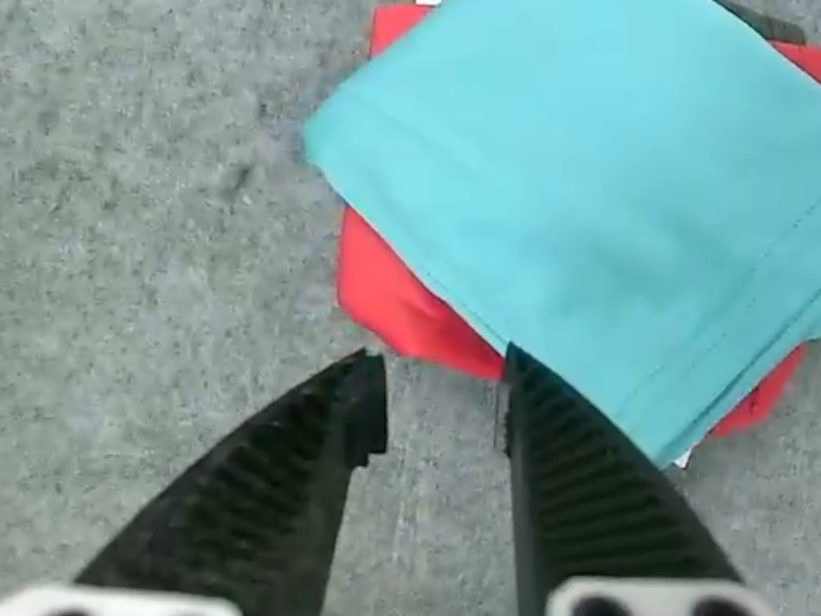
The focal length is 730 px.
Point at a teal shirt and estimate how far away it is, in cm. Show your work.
Position in the image: (621, 173)
Edges: (416, 27), (813, 336)
Size in the image = √((813 - 416)² + (336 - 27)²) = 503 px
True size ≈ 16.7 cm
Depth = focal length × true size / size in the image = 730 × 16.7 / 503 = 24.2 cm
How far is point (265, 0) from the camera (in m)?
0.294
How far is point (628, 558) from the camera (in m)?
0.086
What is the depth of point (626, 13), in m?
0.256
